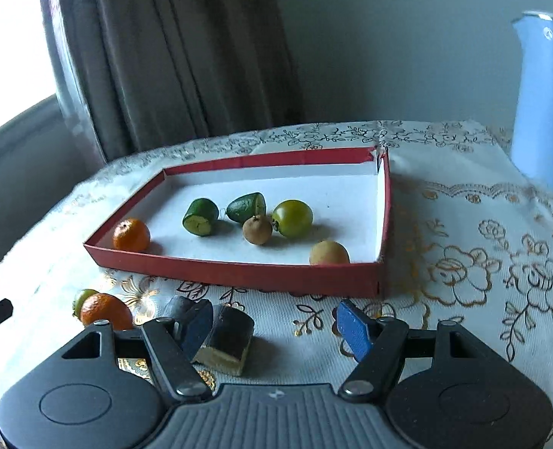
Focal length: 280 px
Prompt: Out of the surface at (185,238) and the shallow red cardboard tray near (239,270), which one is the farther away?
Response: the surface at (185,238)

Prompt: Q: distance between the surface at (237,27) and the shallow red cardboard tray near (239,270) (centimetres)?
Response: 108.7 centimetres

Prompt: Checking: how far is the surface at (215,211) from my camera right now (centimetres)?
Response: 29.7 centimetres

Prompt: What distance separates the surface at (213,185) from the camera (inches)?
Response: 15.3 inches

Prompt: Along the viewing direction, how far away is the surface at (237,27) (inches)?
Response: 36.2 inches

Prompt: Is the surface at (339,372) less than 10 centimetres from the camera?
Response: no

